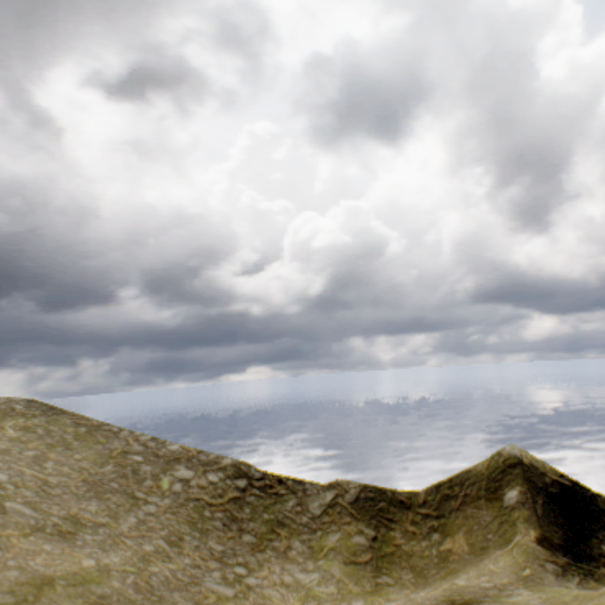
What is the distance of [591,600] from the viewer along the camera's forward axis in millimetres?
13892

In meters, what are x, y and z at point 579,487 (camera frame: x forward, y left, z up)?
(28.65, -15.30, -10.22)

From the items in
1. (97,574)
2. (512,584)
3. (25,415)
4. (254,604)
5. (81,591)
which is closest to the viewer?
(81,591)

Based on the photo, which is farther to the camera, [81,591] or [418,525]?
[418,525]

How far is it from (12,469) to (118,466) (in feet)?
19.4

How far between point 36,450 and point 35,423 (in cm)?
403

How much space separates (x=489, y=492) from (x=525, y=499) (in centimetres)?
205

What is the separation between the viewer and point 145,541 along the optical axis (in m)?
23.8

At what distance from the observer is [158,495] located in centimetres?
2846

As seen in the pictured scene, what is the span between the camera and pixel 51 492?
24.5 meters

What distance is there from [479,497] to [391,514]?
4.90 meters

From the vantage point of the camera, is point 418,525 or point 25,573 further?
point 418,525

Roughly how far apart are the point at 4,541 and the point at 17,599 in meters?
4.07

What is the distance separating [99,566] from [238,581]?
6.62m

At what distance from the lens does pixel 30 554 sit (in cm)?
1804

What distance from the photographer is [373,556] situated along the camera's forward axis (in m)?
26.8

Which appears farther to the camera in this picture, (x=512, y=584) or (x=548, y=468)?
(x=548, y=468)

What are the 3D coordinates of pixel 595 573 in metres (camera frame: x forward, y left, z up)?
(23.21, -13.04, -11.98)

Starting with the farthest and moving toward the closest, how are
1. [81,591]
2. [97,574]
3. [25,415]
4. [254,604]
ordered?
[25,415] > [254,604] > [97,574] > [81,591]

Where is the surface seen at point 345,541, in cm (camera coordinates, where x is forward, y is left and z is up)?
(2756, -230, -1233)

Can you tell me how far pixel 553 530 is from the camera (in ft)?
82.8

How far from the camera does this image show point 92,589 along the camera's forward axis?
17.2 metres

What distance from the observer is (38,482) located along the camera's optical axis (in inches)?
984
